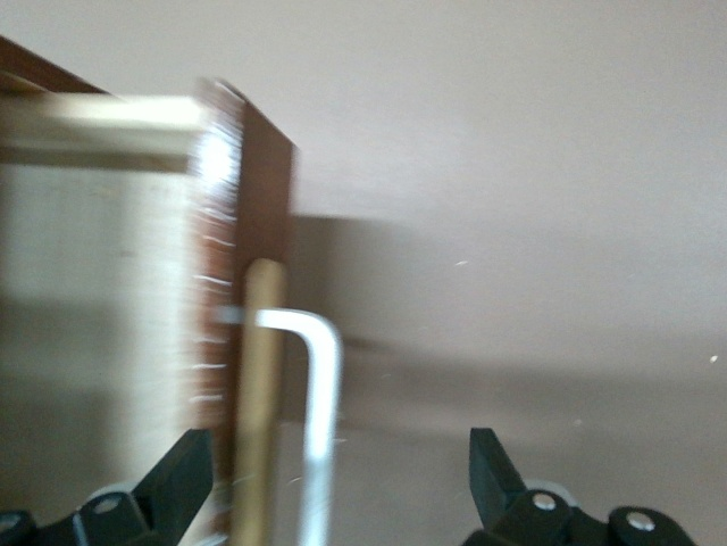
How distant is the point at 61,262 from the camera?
0.235m

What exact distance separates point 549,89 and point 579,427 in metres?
0.246

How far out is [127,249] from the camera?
237mm

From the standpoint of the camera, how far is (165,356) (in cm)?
24.5

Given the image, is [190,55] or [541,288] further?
[190,55]

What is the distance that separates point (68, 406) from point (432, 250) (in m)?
0.249

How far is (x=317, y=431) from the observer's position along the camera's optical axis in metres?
0.184

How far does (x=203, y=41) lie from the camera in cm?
35.0

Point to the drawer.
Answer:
[102,286]

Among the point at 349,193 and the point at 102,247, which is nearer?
the point at 102,247

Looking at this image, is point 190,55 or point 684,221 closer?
point 684,221

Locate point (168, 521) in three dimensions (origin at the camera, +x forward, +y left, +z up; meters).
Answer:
(0.120, 0.055, -0.067)

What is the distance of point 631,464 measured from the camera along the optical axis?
12.40 inches

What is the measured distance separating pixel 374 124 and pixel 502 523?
0.960ft

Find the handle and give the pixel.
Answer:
(324, 387)

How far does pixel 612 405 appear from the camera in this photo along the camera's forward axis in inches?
12.42

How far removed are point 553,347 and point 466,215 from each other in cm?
11.6

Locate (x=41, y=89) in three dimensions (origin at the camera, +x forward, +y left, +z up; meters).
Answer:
(0.178, 0.133, 0.077)

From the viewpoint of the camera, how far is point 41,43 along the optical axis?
369mm
